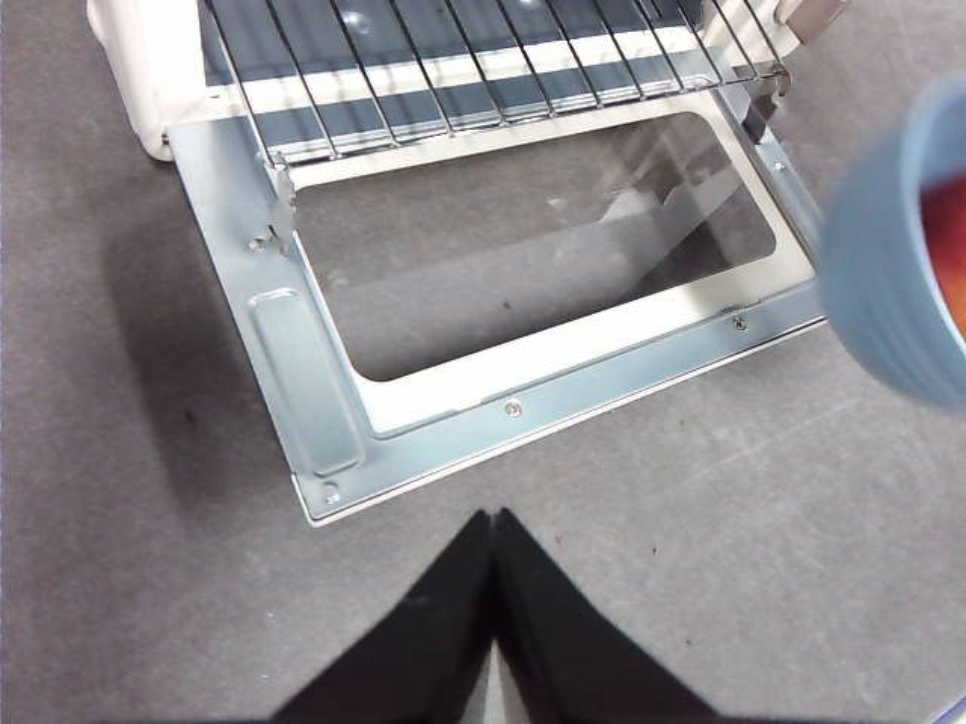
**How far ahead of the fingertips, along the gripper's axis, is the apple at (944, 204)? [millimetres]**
171 millimetres.

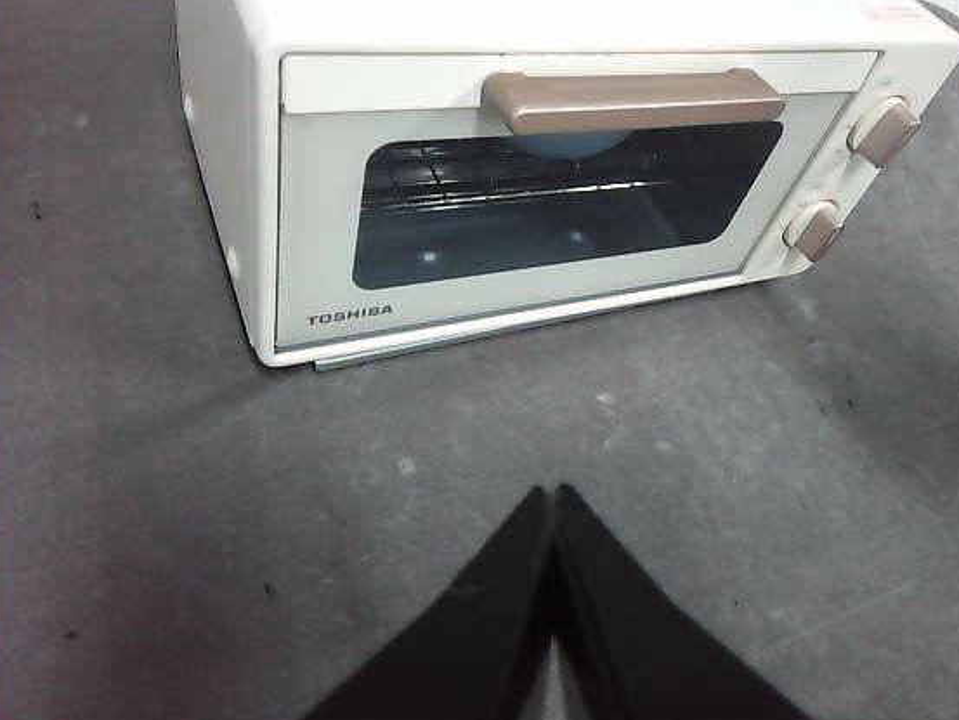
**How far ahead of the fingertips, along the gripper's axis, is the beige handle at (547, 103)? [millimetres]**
197 millimetres.

